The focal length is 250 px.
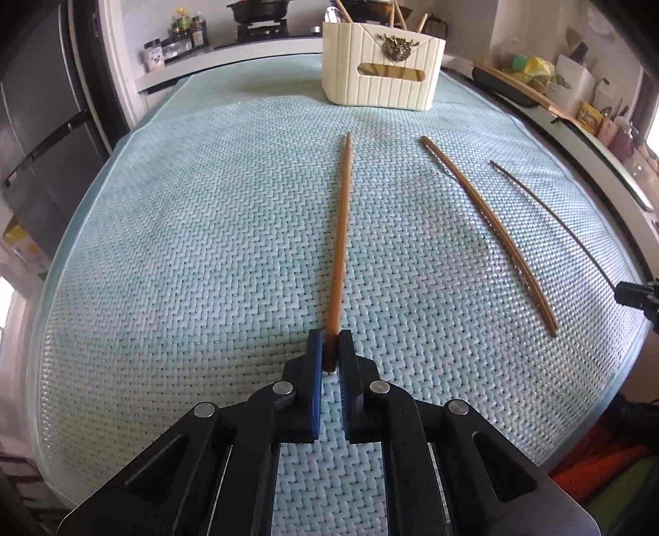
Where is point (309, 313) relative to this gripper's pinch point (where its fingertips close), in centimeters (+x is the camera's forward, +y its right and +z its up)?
(0.6, -1.0, 1.3)

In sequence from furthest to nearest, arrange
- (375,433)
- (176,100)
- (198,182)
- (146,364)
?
(176,100) → (198,182) → (146,364) → (375,433)

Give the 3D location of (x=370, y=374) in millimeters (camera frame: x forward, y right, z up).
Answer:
(91, 17, -39)

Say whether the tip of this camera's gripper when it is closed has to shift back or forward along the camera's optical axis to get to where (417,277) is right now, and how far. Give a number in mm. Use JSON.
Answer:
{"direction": "forward", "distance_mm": 19}

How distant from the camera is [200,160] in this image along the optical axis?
0.221m

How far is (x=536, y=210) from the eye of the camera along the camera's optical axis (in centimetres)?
20.1

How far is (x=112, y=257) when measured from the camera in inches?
6.07

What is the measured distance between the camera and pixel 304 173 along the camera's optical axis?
203mm

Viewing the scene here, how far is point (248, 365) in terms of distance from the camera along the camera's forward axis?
0.391 feet

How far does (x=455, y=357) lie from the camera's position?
121 millimetres

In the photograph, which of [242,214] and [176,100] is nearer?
[242,214]

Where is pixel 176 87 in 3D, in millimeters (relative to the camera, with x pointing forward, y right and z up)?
(425, -377, 464)

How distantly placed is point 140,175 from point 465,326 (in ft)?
1.099

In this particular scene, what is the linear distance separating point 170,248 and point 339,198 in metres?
0.132

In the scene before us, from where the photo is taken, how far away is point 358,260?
0.156 metres

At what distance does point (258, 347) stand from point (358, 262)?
77 millimetres

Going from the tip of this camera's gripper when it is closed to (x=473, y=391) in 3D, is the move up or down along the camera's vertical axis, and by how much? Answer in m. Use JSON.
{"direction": "down", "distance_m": 0.029}

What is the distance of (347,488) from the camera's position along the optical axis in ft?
0.284

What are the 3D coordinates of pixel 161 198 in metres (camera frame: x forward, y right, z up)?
(0.190, -0.152, 0.068)

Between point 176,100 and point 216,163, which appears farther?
point 176,100

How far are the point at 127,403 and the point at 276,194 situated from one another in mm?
182

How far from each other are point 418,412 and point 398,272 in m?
0.098

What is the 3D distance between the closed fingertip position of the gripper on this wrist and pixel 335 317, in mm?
13

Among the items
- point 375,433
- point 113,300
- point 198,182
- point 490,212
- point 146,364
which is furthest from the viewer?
point 198,182

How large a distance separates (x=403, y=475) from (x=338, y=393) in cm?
7.1

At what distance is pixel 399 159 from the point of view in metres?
0.219

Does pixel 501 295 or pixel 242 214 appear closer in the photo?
pixel 501 295
